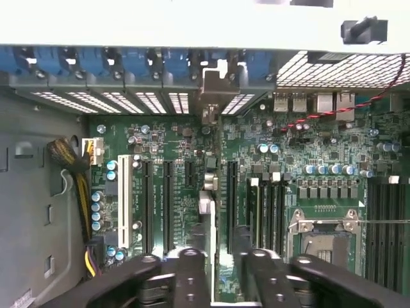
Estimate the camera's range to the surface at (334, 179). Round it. about 25 cm
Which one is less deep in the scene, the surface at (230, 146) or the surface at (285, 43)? the surface at (285, 43)
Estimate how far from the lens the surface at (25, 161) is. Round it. about 16 cm
